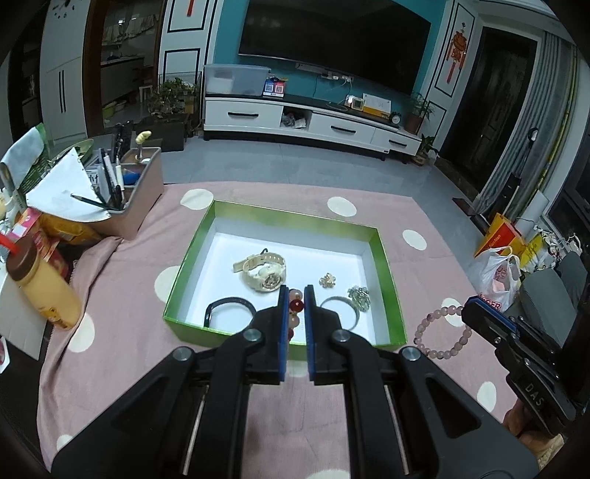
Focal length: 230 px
Operator: How is the cream watch positioned relative to the camera? Give its x, y, z in mm, where the axes are x right, y up, z backward.
Robot: (-35, -63, -309)
